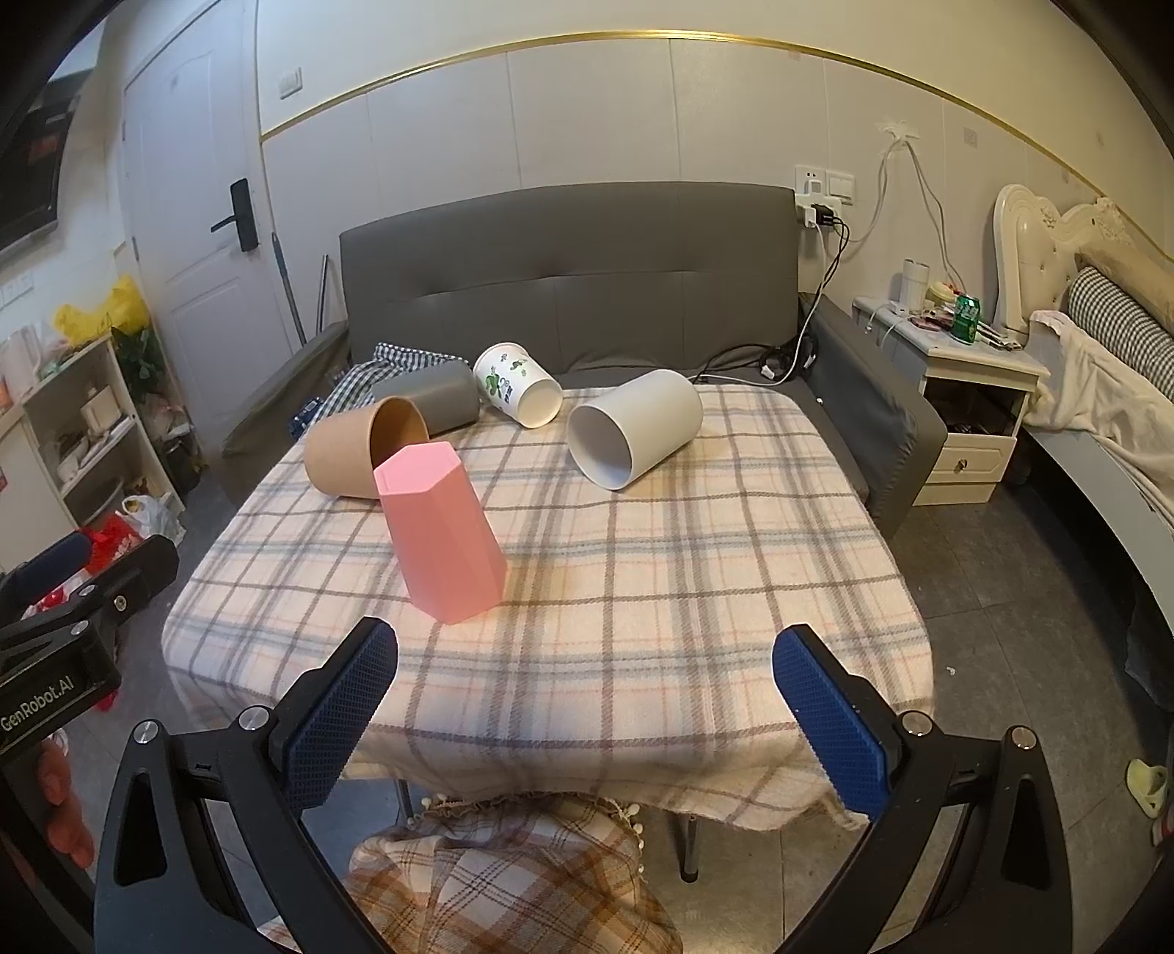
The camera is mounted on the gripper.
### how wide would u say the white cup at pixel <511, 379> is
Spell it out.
fifty-eight millimetres

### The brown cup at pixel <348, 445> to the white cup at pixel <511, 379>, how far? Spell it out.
one hundred seventy millimetres

